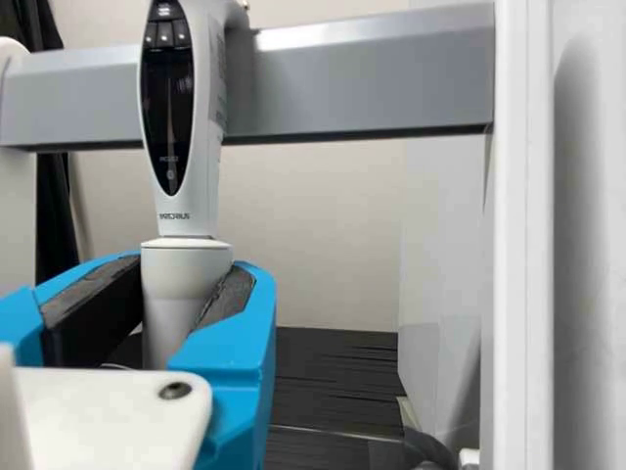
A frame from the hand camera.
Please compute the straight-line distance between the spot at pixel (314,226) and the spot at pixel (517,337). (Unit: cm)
About 77.2 cm.

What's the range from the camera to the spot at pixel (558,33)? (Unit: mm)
About 194 mm.

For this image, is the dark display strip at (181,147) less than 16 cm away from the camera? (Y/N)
Y.

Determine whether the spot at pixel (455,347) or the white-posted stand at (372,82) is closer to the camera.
The white-posted stand at (372,82).

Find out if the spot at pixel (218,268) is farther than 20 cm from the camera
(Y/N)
N.

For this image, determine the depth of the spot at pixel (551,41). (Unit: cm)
About 16.0 cm.

